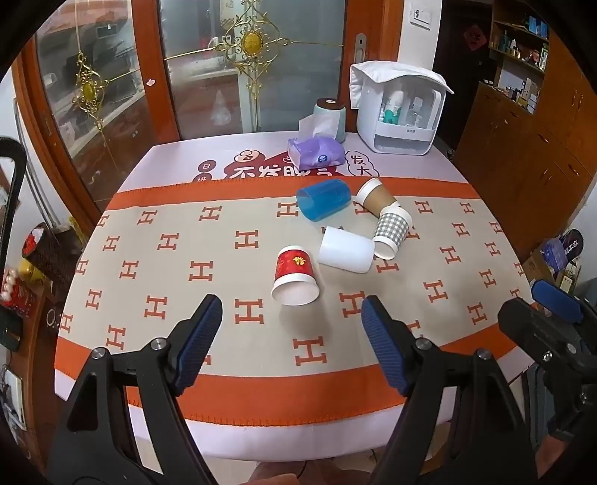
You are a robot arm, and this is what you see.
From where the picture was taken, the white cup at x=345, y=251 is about 38.1 centimetres away.
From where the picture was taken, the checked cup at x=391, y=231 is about 39.9 centimetres away.
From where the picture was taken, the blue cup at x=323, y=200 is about 46.3 centimetres away.
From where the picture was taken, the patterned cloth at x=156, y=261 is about 41.2 centimetres away.
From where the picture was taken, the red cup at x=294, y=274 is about 33.2 centimetres away.
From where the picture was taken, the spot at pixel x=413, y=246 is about 45.2 centimetres away.
